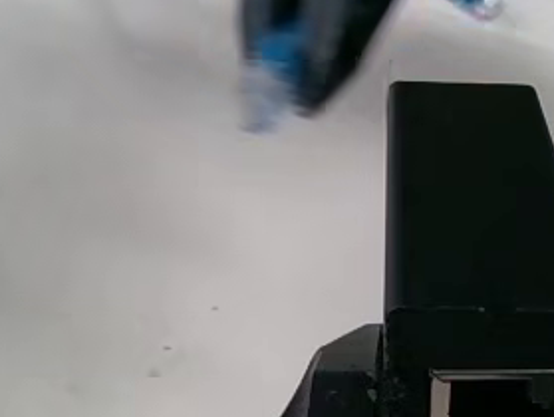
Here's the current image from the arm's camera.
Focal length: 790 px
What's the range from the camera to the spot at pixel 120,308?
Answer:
Estimated at 21.7 cm.
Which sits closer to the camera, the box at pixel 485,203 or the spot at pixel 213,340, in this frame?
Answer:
It's the box at pixel 485,203.
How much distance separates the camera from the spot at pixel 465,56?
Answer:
It's roughly 33.9 cm from the lens.
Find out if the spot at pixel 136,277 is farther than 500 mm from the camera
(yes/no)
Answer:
No.
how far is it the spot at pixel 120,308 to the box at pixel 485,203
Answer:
Looks like 15.1 cm.
